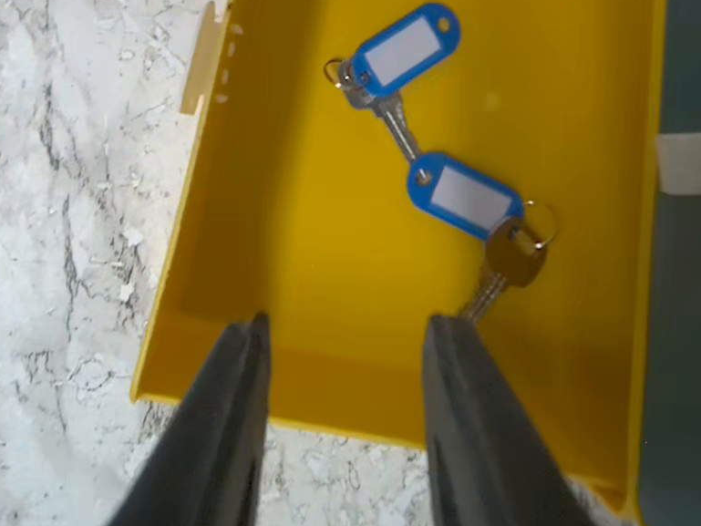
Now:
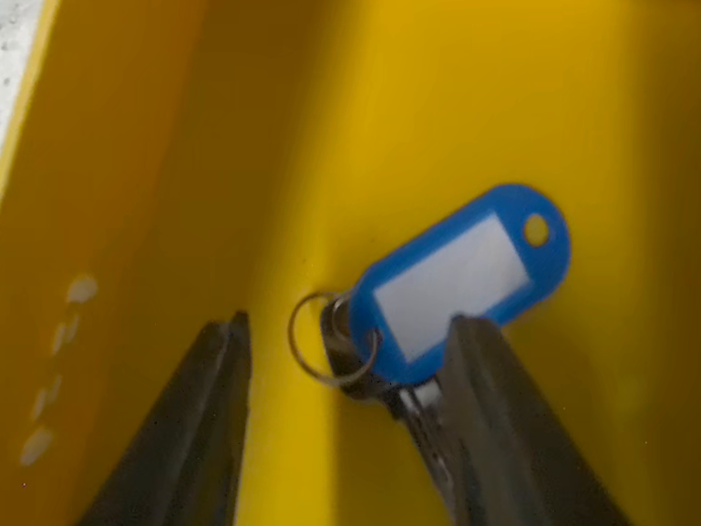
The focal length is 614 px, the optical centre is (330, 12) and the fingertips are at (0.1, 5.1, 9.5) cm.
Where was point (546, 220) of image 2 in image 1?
[449, 19]
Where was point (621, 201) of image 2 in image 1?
[484, 9]
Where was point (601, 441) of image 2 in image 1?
[476, 121]
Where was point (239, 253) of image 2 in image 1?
[293, 40]
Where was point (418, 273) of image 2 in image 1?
[385, 45]
